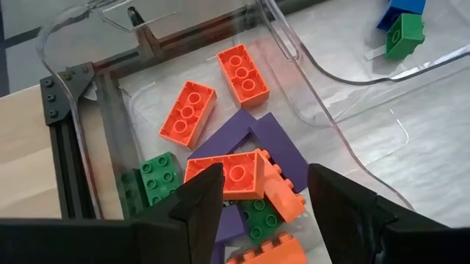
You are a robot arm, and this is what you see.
[request] one word, left or right: which side of the long purple bar at pixel (275,141) is the coral three-stud brick at pixel (181,128) on in the picture? Return JSON.
[reply] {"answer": "left"}
[request] In the robot's view, is the coral three-stud brick at pixel (181,128) narrower than 20mm? Return JSON.
[reply] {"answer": false}
